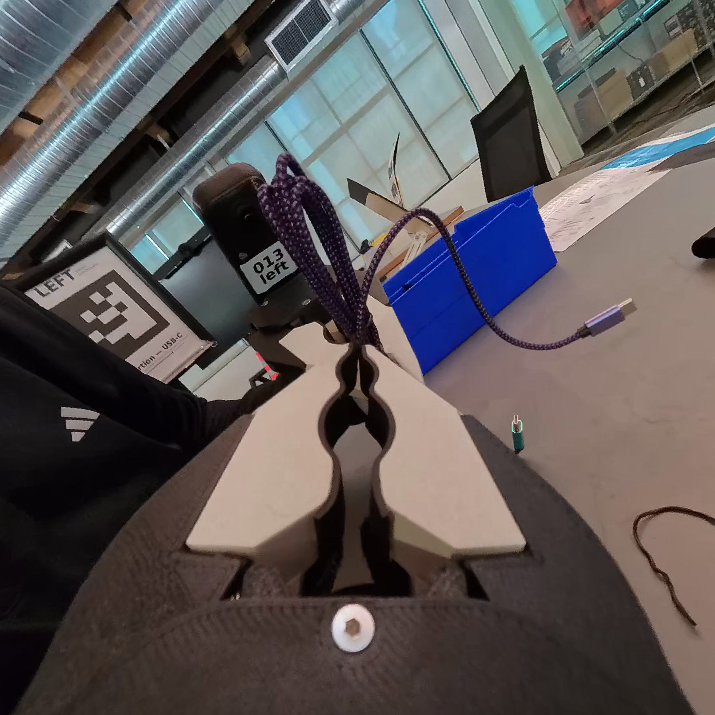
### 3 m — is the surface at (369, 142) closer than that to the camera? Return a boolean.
false

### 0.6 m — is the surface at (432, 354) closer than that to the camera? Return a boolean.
true

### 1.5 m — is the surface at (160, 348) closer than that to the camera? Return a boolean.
true

